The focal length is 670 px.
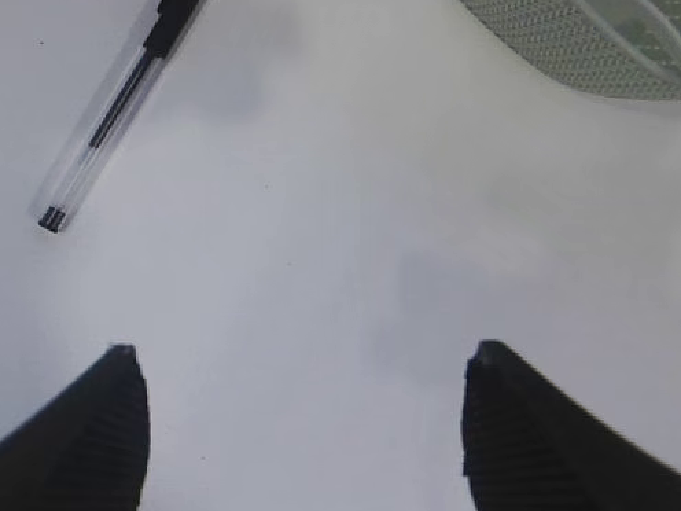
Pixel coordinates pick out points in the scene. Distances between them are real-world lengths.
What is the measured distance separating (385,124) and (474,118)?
0.159 ft

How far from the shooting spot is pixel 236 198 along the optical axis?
0.961 ft

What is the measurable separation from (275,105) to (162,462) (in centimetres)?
16.2

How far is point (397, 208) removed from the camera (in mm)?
321

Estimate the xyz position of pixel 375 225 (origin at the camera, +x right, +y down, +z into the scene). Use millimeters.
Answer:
(16, -14, 318)

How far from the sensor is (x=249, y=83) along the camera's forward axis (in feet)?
0.954

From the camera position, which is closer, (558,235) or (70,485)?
(70,485)

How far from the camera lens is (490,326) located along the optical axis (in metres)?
0.346

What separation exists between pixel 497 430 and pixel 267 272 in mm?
205

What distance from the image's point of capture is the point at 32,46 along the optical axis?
0.258 meters

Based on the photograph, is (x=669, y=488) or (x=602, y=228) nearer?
(x=669, y=488)

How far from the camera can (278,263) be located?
30.2cm

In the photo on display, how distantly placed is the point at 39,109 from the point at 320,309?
14.7 cm

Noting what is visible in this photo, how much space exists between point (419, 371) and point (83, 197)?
0.575 feet

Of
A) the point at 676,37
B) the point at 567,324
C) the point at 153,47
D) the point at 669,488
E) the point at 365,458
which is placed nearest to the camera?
the point at 669,488

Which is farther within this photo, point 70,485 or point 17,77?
point 17,77

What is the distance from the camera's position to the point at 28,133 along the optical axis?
0.854 ft

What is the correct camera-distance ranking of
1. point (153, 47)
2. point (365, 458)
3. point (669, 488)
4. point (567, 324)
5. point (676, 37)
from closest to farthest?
1. point (669, 488)
2. point (676, 37)
3. point (153, 47)
4. point (365, 458)
5. point (567, 324)

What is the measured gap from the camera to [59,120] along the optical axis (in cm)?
26.4

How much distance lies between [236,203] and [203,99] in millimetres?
47

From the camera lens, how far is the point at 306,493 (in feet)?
1.039

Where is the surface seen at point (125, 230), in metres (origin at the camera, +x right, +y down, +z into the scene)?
(-0.089, -0.011, 0.277)

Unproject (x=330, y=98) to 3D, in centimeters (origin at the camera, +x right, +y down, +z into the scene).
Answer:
(-0.5, -7.2, 30.5)
